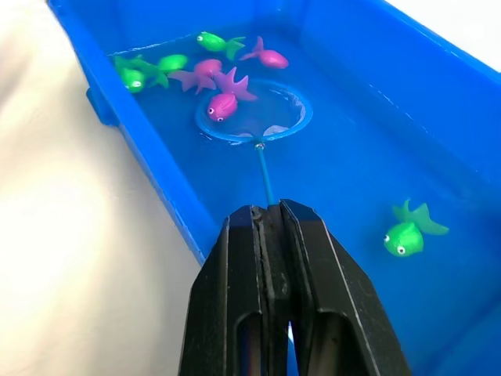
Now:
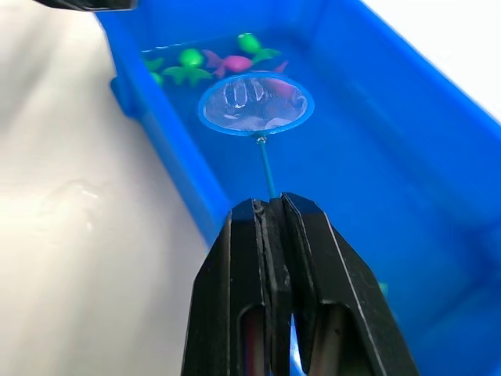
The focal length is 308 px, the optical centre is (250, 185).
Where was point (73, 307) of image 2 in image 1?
[39, 319]
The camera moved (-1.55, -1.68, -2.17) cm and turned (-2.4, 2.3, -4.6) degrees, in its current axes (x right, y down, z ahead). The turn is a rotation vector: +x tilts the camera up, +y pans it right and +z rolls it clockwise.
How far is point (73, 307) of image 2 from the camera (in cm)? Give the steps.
Match in image 1: (39, 319)
Lens distortion: small
Without the rotation = (39, 319) rotated by (2.4, -2.3, 4.6) degrees = (14, 290)
Parallax in x = 14 − 73 = -59 px
Pixels from centre = 14 − 250 = -236 px
Depth = (focal length × move right − pixels from centre × move ahead) ÷ parallax = (308 × (-1.55) − (-236) × (-2.17)) ÷ (-59) = (-477.4 − 512.12) ÷ (-59) = -989.52 ÷ (-59) = 16.8 cm
